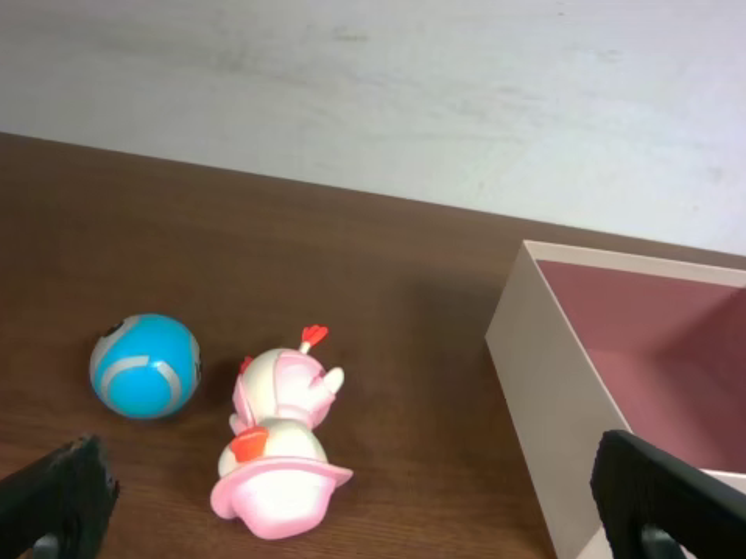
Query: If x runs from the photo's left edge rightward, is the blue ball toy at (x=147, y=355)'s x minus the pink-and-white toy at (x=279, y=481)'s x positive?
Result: no
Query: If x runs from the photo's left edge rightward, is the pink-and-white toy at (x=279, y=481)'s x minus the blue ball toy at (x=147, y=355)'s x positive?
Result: yes
